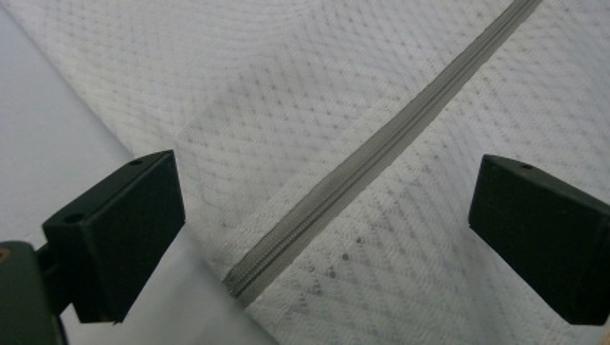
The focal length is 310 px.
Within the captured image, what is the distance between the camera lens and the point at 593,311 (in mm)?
62

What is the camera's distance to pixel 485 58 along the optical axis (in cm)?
14.2

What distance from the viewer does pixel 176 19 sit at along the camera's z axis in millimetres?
156

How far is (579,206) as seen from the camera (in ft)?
0.201

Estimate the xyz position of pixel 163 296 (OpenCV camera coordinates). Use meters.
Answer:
(-0.050, 0.045, 0.111)

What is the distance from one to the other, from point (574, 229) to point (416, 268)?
0.055 m

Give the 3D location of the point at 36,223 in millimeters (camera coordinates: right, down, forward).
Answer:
(-105, 20, 122)

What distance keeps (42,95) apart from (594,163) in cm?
24.3

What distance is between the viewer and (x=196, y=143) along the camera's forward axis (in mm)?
131

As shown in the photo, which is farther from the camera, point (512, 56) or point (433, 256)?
point (512, 56)

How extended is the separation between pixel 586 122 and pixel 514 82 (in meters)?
0.032

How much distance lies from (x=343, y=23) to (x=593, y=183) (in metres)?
0.125

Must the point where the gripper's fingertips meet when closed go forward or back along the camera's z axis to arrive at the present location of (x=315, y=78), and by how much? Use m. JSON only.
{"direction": "forward", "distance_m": 0.027}

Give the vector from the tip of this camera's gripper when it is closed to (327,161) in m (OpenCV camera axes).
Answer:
(-0.001, -0.011, 0.013)

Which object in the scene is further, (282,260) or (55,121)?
(55,121)

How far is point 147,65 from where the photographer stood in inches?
5.80

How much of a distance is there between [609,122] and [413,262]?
10.4cm

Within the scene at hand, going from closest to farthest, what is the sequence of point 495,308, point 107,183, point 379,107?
point 107,183, point 495,308, point 379,107

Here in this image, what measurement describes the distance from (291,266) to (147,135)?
8.3cm

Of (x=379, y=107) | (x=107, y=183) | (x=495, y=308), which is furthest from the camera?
(x=379, y=107)

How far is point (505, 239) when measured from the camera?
0.260ft

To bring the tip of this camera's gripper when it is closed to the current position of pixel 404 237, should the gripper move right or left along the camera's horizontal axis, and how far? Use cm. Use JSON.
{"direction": "right", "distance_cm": 2.6}

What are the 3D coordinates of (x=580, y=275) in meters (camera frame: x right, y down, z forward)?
(0.055, 0.021, 0.062)

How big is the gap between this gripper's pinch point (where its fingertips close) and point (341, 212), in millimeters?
11

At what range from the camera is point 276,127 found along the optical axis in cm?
13.2

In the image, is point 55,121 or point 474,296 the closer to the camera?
point 474,296

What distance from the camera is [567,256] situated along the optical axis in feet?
0.209
